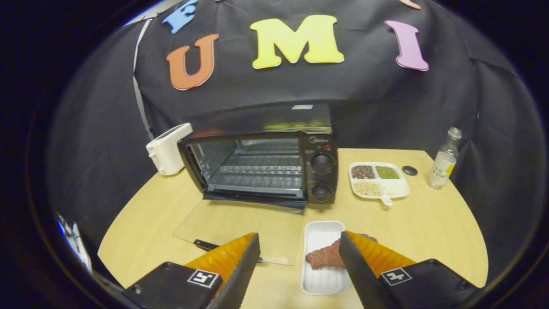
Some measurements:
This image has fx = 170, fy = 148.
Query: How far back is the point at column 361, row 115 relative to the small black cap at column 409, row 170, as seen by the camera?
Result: 19.7 centimeters
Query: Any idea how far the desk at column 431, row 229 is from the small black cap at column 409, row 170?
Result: 23.7 centimeters
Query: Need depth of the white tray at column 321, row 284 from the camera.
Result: 17.4 centimeters
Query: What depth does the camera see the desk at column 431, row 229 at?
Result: 19.8 centimeters
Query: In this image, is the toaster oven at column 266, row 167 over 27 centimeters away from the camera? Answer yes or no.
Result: yes
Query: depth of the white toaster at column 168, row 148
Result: 54.7 centimeters
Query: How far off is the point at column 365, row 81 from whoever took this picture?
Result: 50.4 centimeters
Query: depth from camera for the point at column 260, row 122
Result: 34.2 centimeters
